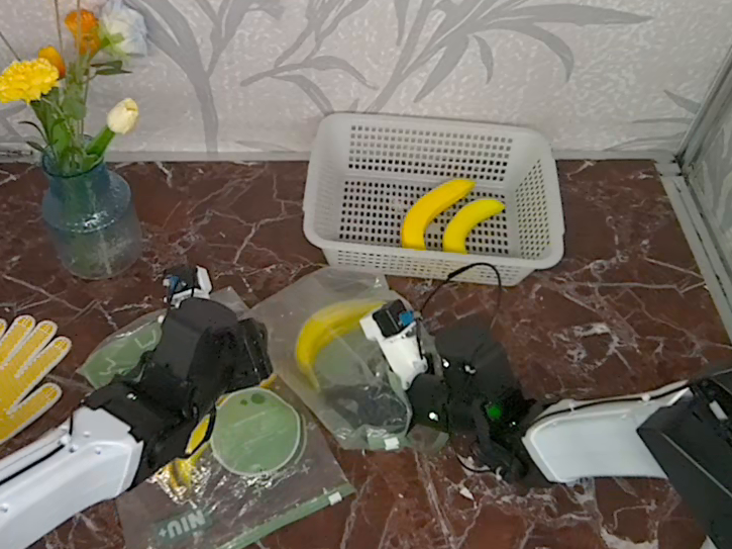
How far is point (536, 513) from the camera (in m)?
0.870
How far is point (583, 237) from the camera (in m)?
1.145
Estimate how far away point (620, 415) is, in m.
0.583
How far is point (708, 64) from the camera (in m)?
1.144
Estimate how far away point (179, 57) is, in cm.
112.5
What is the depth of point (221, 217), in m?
1.157
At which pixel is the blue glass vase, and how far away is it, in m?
(90, 219), 1.000 m
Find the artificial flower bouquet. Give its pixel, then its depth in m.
(55, 84), 0.880 m
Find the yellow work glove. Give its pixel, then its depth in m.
(1, 388), 0.958 m
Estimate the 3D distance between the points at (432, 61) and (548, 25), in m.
0.175
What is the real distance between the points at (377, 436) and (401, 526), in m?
0.154
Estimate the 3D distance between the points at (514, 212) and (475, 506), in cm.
45.6
